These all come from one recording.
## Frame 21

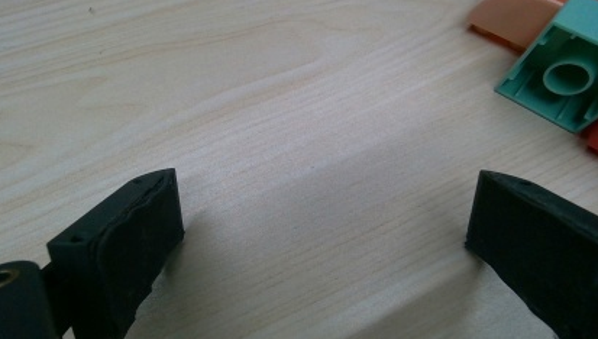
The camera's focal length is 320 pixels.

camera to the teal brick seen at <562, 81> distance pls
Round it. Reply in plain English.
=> Its depth is about 0.11 metres.
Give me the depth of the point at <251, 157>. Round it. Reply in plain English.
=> I'd estimate 0.11 metres.
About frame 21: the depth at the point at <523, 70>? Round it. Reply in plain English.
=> I'd say 0.12 metres.
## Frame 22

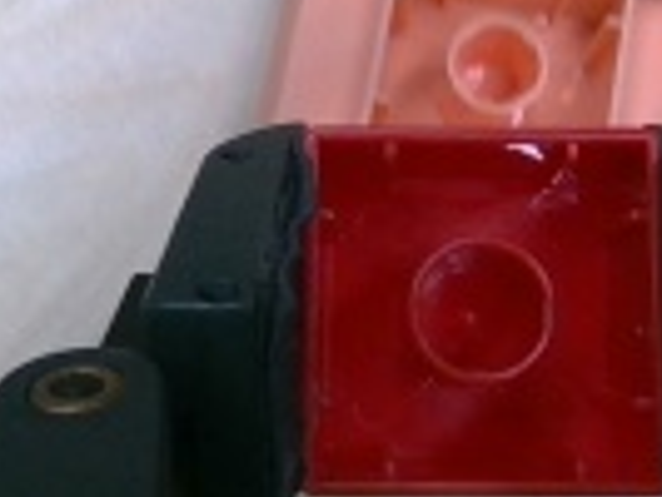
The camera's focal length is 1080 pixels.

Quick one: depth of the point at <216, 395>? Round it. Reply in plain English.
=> Roughly 0.08 metres from the viewpoint.
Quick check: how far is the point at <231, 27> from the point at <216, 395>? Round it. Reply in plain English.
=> I get 0.10 metres.
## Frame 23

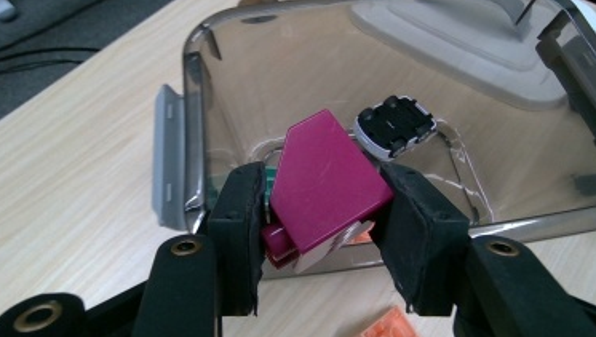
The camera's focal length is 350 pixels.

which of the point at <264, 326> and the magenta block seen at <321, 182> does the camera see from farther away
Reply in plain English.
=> The point at <264, 326>, it's more distant.
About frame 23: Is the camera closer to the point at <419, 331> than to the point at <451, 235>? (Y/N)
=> N.
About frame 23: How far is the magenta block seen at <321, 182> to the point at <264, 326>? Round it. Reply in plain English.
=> I get 0.19 metres.
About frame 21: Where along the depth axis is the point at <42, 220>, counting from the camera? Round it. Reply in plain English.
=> 0.10 metres, roughly.
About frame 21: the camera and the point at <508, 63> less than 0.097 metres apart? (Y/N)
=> N.
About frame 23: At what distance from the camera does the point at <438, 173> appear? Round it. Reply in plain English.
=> Roughly 0.31 metres.
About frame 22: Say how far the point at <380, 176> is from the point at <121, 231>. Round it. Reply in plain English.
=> Approximately 0.07 metres.
